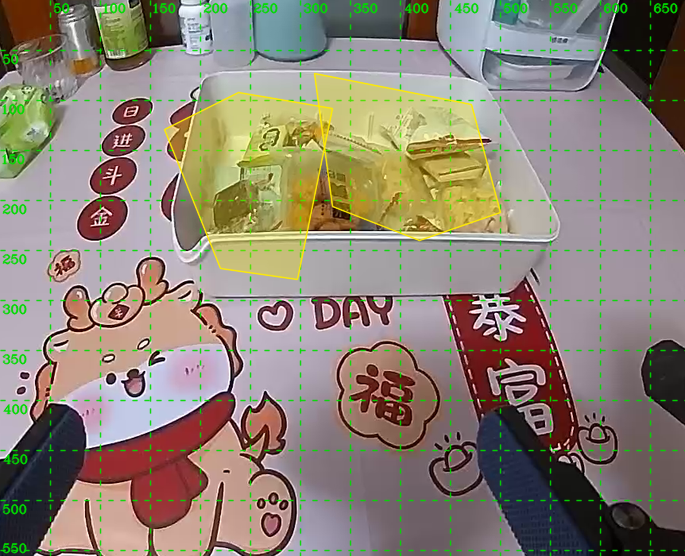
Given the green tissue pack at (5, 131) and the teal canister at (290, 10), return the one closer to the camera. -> The green tissue pack
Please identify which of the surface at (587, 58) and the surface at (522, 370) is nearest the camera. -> The surface at (522, 370)
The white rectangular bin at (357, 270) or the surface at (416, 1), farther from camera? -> The surface at (416, 1)
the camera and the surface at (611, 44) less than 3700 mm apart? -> Yep
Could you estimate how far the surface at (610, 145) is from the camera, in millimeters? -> 607 mm
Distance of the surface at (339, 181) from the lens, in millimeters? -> 404 mm
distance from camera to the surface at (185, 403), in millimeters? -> 340 mm
